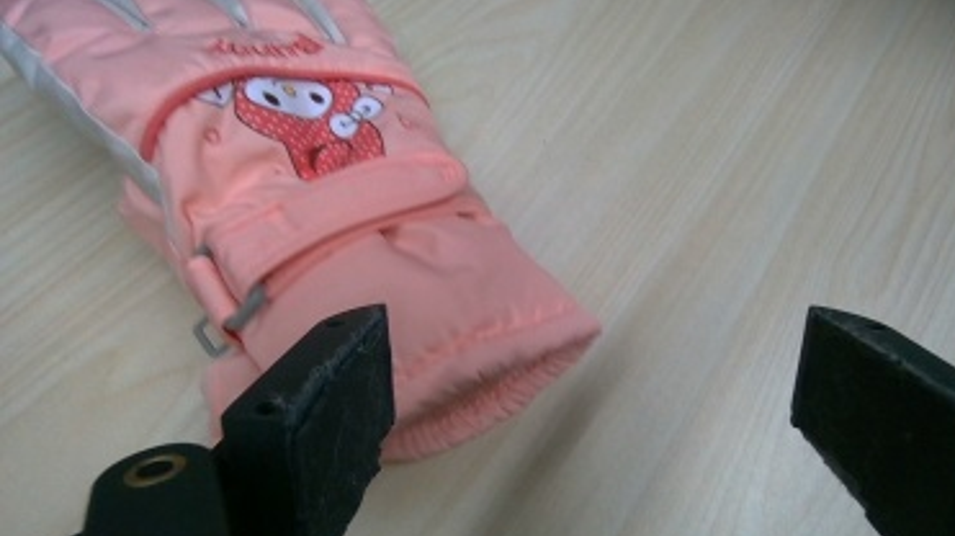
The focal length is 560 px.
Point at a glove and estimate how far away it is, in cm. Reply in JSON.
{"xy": [305, 204], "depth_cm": 13.4}
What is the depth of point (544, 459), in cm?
16.2
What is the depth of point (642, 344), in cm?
18.1
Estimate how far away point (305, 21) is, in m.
0.179
